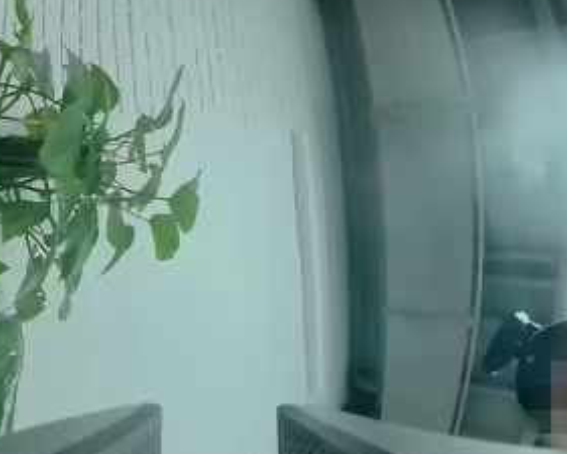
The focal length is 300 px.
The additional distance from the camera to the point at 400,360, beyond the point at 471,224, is 0.3 meters.
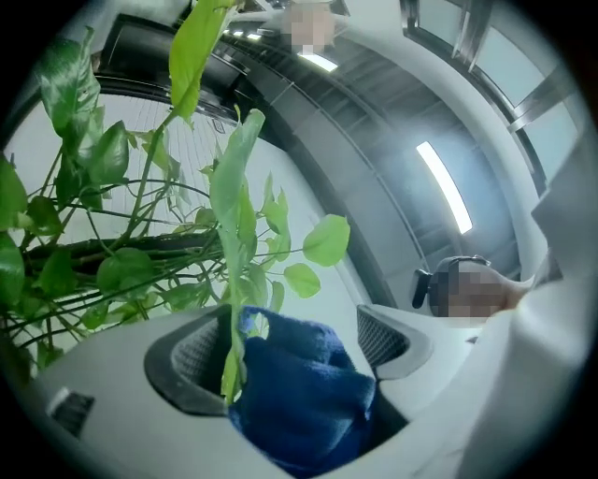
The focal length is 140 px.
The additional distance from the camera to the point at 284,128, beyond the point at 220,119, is 1.0 meters.
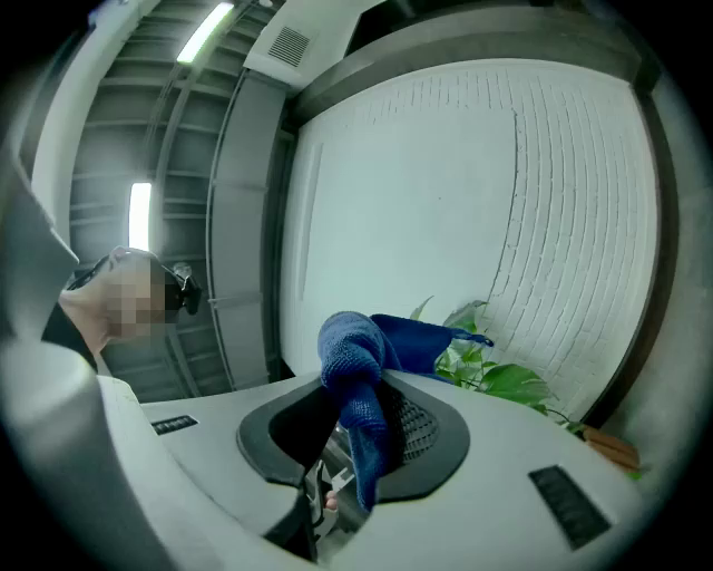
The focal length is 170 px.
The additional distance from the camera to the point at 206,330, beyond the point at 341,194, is 0.4 meters.
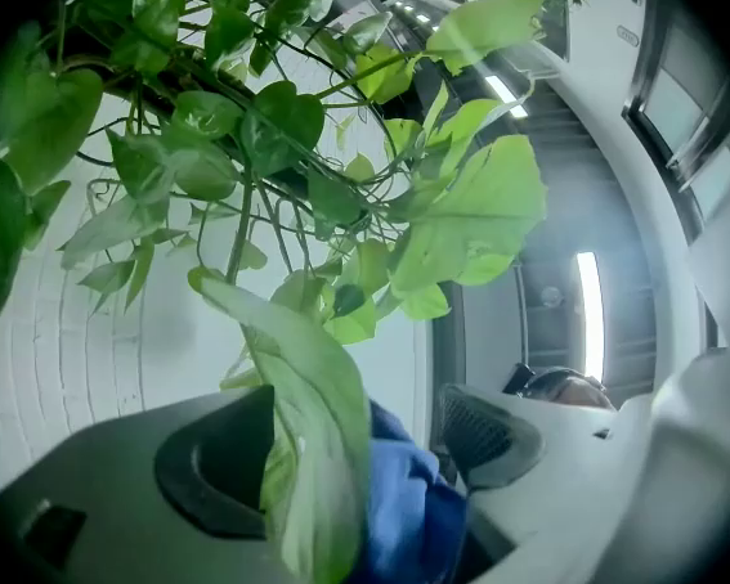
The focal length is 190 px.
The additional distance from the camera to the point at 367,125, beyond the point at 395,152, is 1.1 meters.
